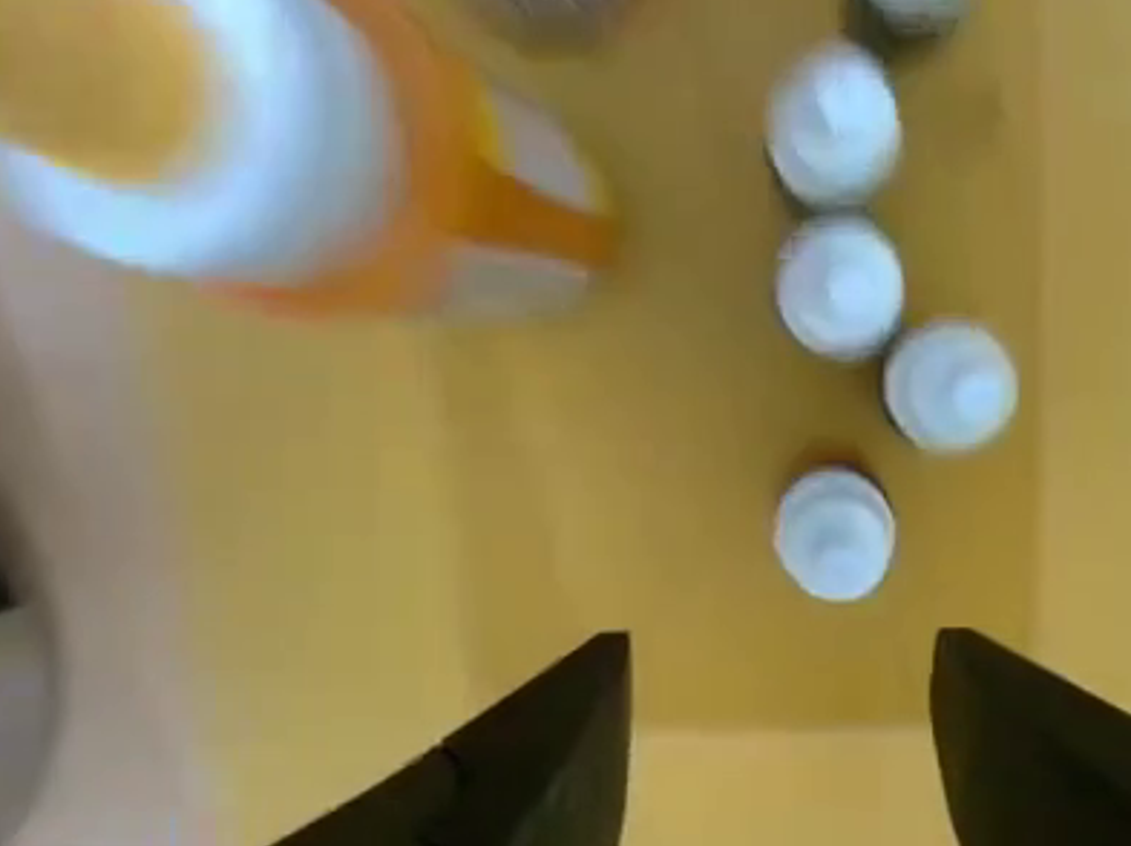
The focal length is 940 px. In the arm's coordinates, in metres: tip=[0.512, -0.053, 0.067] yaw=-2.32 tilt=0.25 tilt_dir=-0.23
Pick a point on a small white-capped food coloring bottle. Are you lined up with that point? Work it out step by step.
Small white-capped food coloring bottle: at (836, 530)
Going straight down, the gripper lands at: (805, 591)
Error right in the image ≈ 0.005 m
Error up in the image ≈ 0.010 m
Image right, in the arm's axes = (cos(yaw), sin(yaw)) = (cos(-2.32), sin(-2.32)) = (-0.681, -0.732)
Image up, in the arm's axes = (-sin(yaw), cos(yaw)) = (0.732, -0.681)
Move = error right × image right + error up × image up = 0.005 × (-0.681, -0.732) + 0.010 × (0.732, -0.681) = (0.004, -0.010) m
Goal = tip + move = (0.512, -0.053) + (0.004, -0.010) = (0.516, -0.063) m
Length of the move = √(0.004² + (-0.010)²) = 0.011 m
Lined up (within 0.02 m)? 0.011 < 0.02, so yes
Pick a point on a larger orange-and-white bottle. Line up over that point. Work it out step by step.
Larger orange-and-white bottle: at (269, 142)
Going straight down, the gripper lands at: (805, 591)
Error right in the image ≈ -0.038 m
Error up in the image ≈ 0.052 m
Image right, in the arm's axes = (cos(yaw), sin(yaw)) = (cos(-2.32), sin(-2.32)) = (-0.681, -0.732)
Image up, in the arm's axes = (-sin(yaw), cos(yaw)) = (0.732, -0.681)
Move = error right × image right + error up × image up = -0.038 × (-0.681, -0.732) + 0.052 × (0.732, -0.681) = (0.064, -0.008) m
Goal = tip + move = (0.512, -0.053) + (0.064, -0.008) = (0.576, -0.061) m
Length of the move = √(0.064² + (-0.008)²) = 0.064 m
Lined up before moving (within 0.02 m)? 0.064 ≥ 0.02, so no
